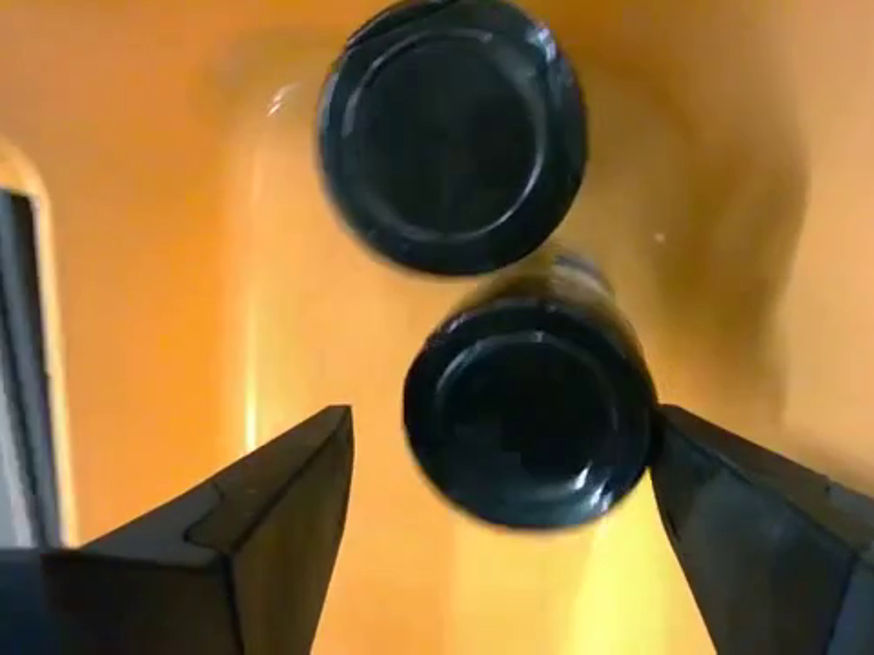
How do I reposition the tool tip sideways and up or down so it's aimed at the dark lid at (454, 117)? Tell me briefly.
About 1.0 cm left and 5.6 cm up.

